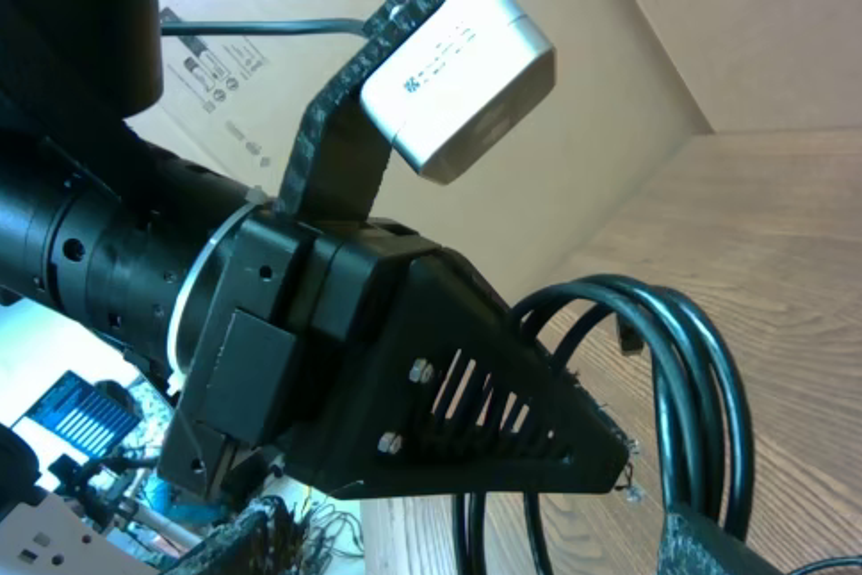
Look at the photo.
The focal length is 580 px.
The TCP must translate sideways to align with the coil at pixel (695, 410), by 4 centimetres to the right.
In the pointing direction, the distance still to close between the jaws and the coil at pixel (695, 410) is 3 centimetres.
